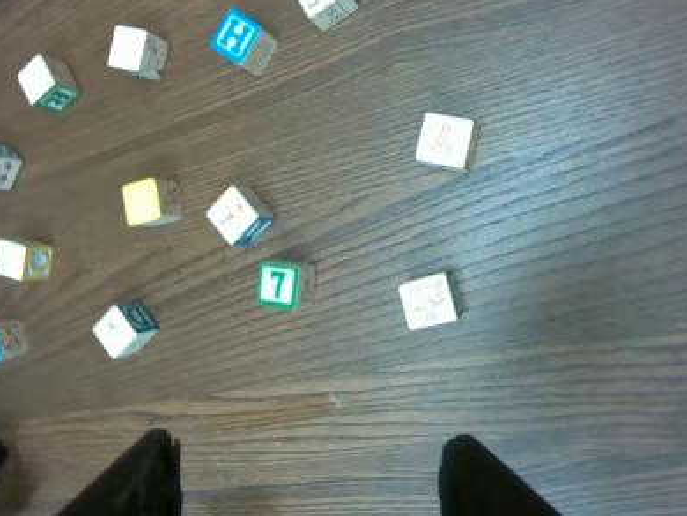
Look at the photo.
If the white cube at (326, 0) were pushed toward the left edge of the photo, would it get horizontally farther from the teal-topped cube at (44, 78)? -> No.
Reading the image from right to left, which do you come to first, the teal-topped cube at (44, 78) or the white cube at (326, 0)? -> The white cube.
